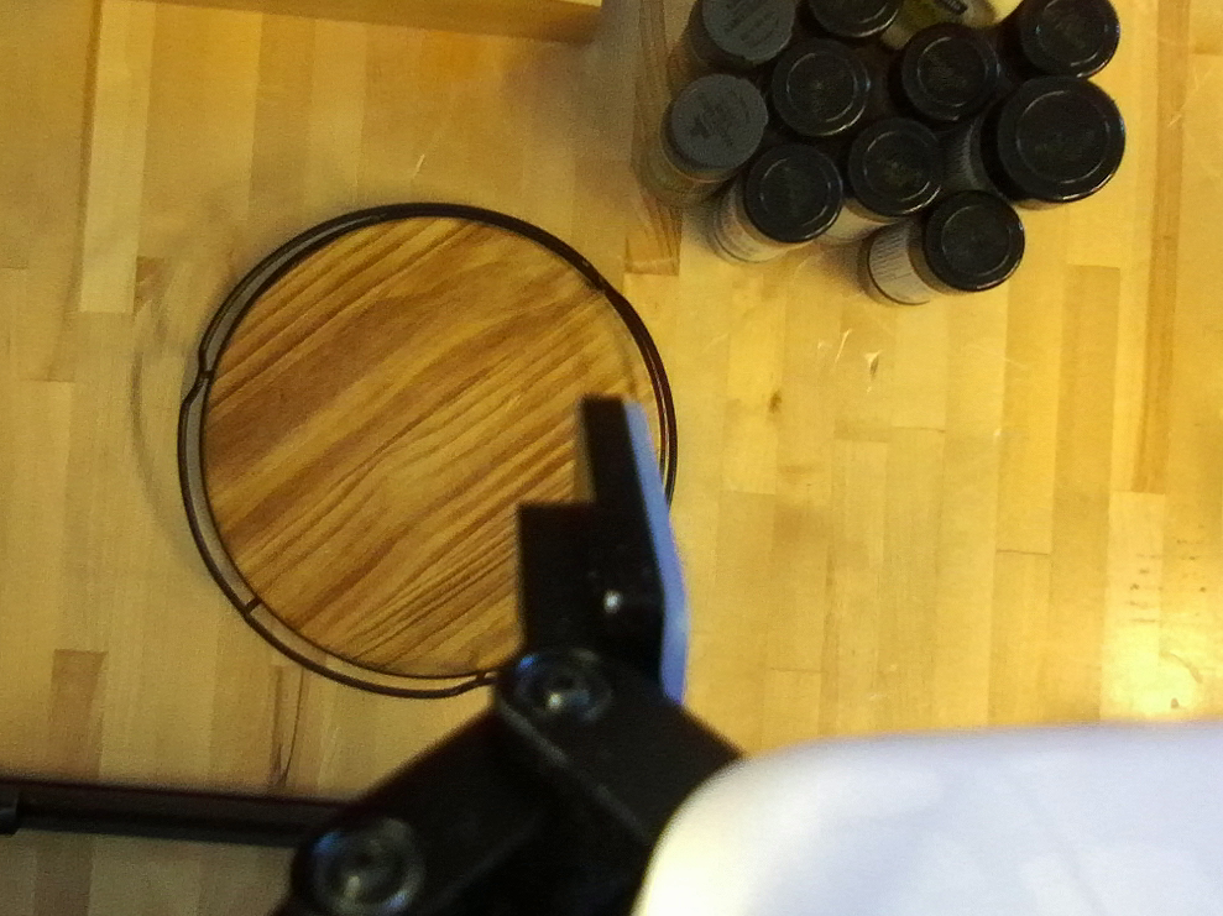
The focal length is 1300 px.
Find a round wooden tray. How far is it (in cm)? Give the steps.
Position in the image: (408, 346)
Endpoints: (239, 608), (581, 258)
Span in pixels = sqrt((581 - 239)^2 + (608 - 258)^2) = 489 px
True span ≈ 24.5 cm
Distance = focal length * true span / span in pixels = 1300 * 24.5 / 489 = 65.1 cm
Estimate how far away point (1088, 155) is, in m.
0.545
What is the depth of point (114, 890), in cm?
66.7
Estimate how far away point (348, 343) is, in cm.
64.9
